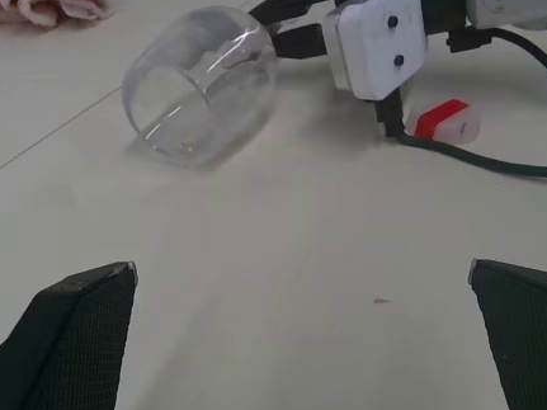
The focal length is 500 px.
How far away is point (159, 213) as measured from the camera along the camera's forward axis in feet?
0.824

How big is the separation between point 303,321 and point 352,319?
0.018 metres

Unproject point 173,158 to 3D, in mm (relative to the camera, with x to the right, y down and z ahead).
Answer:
(-57, -27, 288)

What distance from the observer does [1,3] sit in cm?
43.4

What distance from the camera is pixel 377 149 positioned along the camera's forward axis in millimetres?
287

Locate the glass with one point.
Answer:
(199, 85)

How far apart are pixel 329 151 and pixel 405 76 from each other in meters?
0.059

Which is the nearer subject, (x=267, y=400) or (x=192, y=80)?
(x=267, y=400)

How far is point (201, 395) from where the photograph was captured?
6.67 inches

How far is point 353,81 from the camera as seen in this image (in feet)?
0.800

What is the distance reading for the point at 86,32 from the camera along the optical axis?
457 mm

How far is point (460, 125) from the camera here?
28.3 centimetres

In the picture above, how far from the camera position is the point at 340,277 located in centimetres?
21.1

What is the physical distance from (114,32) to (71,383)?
0.442 metres

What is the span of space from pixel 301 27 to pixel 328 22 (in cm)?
8.5

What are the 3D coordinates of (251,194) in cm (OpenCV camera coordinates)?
(-1.1, -0.5, 26.0)

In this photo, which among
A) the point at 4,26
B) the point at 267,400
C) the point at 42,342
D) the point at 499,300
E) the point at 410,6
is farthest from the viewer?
the point at 4,26

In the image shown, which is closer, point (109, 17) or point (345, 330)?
point (345, 330)
